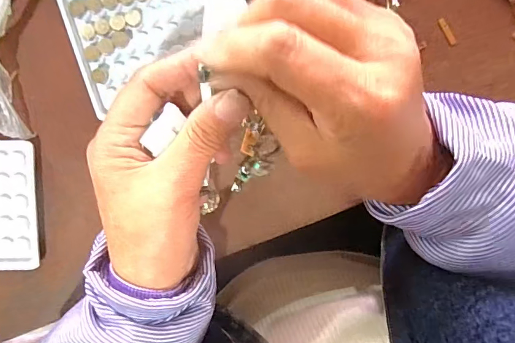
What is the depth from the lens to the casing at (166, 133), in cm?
21.9
